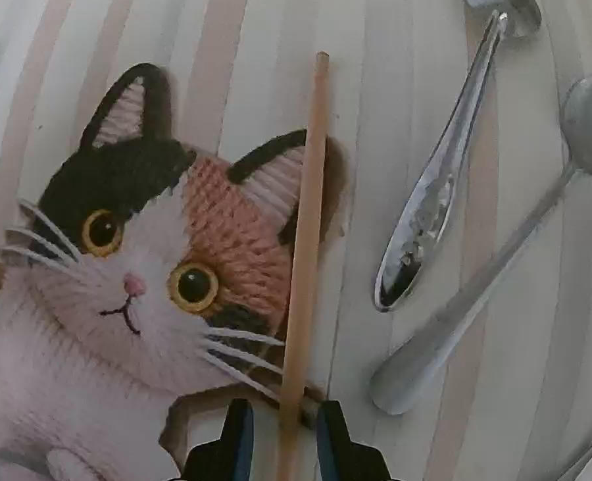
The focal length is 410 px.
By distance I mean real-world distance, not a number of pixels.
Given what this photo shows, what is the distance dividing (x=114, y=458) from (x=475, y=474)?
5.16 inches

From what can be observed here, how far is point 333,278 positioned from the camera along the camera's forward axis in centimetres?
12.3

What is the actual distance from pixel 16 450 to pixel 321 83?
18.3 cm

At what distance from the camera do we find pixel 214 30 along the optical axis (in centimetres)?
13.2

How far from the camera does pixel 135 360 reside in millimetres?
123

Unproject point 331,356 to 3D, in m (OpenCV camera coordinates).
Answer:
(0.011, 0.035, 0.121)

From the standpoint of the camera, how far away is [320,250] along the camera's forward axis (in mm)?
124

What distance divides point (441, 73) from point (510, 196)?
0.158ft

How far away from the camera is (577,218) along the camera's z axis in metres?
0.122

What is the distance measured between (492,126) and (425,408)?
0.322 feet

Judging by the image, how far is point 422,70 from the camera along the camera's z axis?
0.128 metres

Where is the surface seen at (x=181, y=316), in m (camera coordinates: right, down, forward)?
(-0.036, 0.023, 0.123)

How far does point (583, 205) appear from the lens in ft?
0.402

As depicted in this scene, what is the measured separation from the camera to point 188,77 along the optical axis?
13.1cm

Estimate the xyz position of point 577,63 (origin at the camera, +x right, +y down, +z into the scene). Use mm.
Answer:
(116, -80, 128)

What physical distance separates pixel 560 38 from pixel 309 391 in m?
0.173

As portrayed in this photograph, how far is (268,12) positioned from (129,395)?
144 mm

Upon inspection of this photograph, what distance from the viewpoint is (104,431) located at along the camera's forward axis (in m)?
0.121
